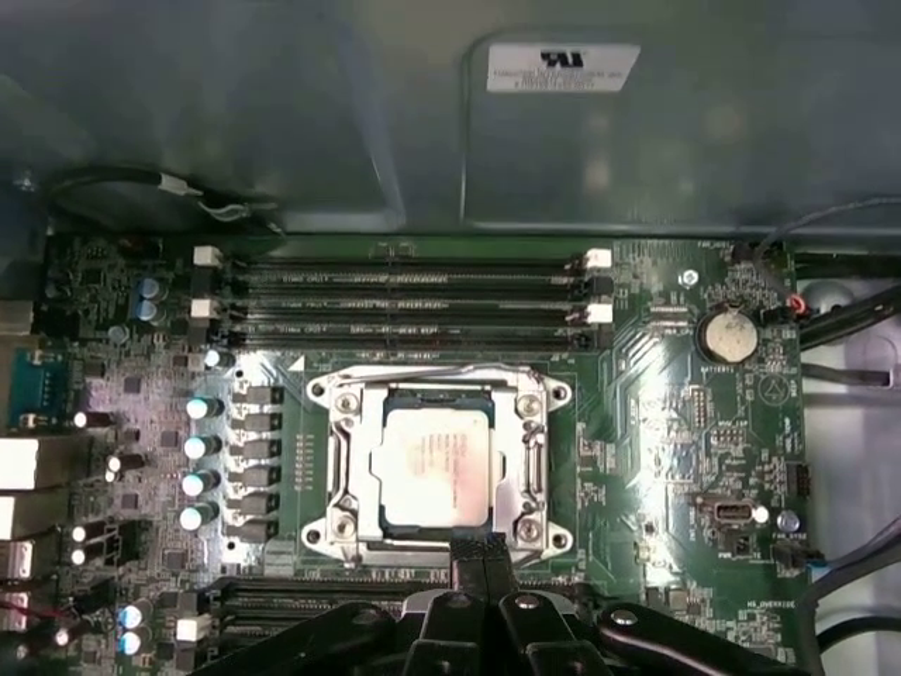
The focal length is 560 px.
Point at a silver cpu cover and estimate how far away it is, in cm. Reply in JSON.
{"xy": [437, 449], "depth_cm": 20.9}
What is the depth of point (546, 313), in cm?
21.7
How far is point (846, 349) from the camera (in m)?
0.236
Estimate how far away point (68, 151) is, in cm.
15.8
